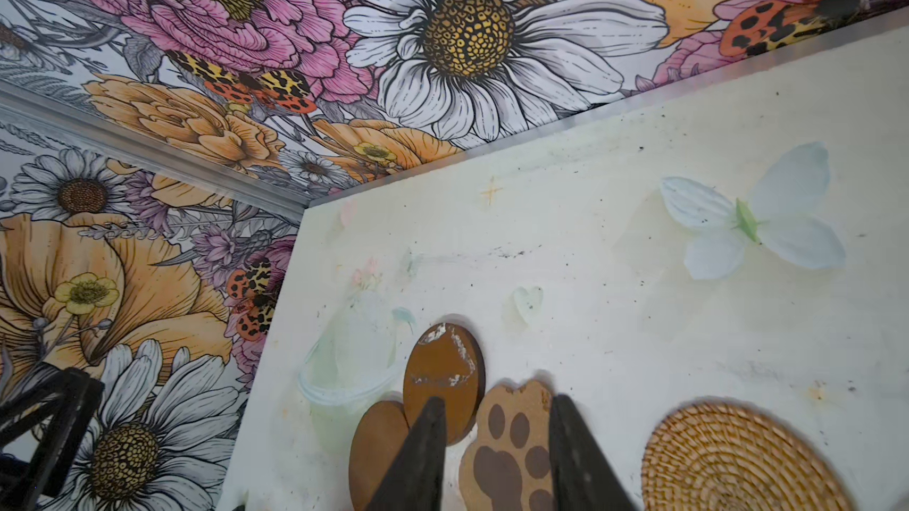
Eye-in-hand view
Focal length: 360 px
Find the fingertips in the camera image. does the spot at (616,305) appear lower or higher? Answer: higher
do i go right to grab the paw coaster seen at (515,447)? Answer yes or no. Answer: yes
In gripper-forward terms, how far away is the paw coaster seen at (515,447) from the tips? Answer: around 4.7 in
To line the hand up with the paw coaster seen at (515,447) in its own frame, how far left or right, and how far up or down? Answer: right: 0.5 in and down: 8.4 in
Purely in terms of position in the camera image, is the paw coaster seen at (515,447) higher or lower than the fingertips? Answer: lower
